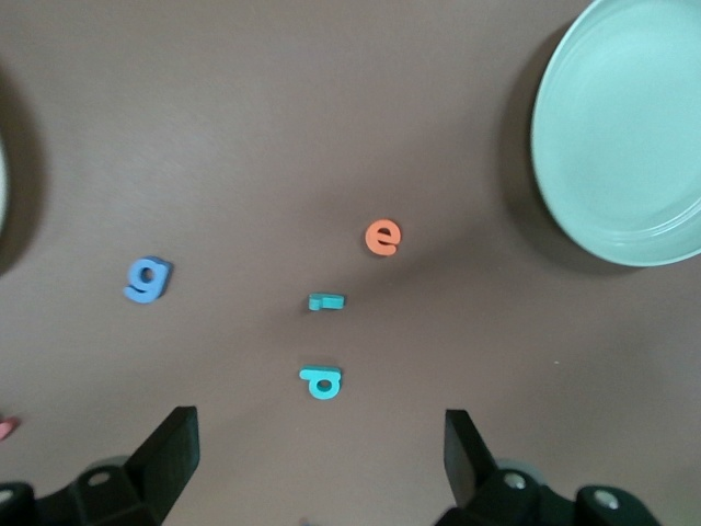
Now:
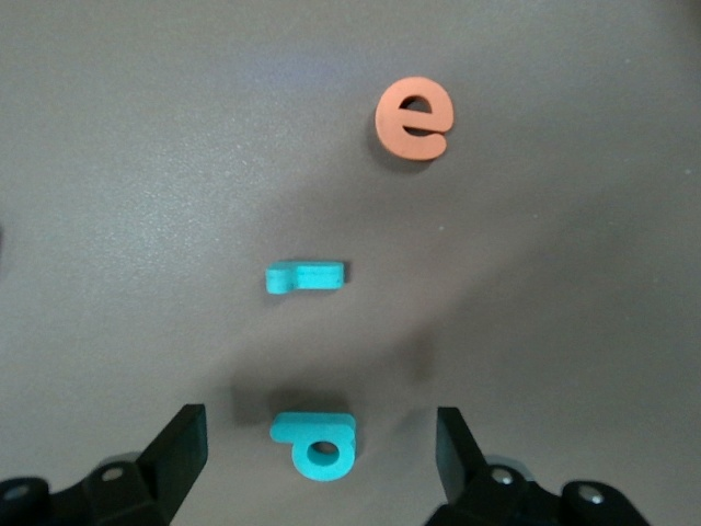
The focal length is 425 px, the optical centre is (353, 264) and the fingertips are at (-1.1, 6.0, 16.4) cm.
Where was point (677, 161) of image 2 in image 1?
[496, 263]
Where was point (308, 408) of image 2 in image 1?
[318, 363]
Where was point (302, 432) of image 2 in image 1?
[315, 375]
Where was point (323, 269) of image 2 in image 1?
[334, 299]
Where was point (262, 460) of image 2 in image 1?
[292, 388]
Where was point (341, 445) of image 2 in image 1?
[333, 382]
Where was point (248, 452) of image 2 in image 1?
[285, 383]
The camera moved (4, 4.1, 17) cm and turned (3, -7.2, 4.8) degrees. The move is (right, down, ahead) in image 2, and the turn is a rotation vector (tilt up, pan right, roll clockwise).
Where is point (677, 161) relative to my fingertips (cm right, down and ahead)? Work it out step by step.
In image 1: (496, 263)
Lens distortion: small
With the camera's turn undone = (496, 263) rotated by (-3, 7.2, -4.8) degrees = (559, 271)
Parallax in x = 559 - 677 = -118 px
Pixels from centre = 559 - 353 = 206 px
Depth = (focal length * move right - pixels from centre * move ahead) / parallax = (425 * 4 - 206 * 17) / (-118) = (1700 - 3502) / (-118) = -1802 / (-118) = 15.3 cm
Right of the camera ~ 11.8 cm
Down from the camera ~ -3.8 cm
From the fingertips = (right, down, depth) - fingertips = (11.8, -3.8, 15.3) - (-1.1, 6.0, 16.4) = (12.9, -9.8, -1.1) cm
If I closed now, would that point be between the fingertips? no
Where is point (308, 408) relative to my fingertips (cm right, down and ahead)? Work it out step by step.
In image 1: (318, 363)
Lens distortion: small
With the camera's turn undone = (318, 363) rotated by (-3, 7.2, -4.8) degrees = (381, 387)
Parallax in x = 381 - 308 = 73 px
Pixels from centre = 381 - 353 = 28 px
Depth = (focal length * move right - pixels from centre * move ahead) / parallax = (425 * 4 - 28 * 17) / 73 = (1700 - 476) / 73 = 1224 / 73 = 16.8 cm
Right of the camera = (x - centre x) * depth / focal length = (308 - 353) * 16.8 / 425 = -1.8 cm
Down from the camera = (y - centre y) * depth / focal length = (408 - 264) * 16.8 / 425 = 5.7 cm
From the fingertips = (right, down, depth) - fingertips = (-1.8, 5.7, 16.8) - (-1.1, 6.0, 16.4) = (-0.7, -0.3, 0.4) cm
If I closed now, would that point be between the fingertips? yes
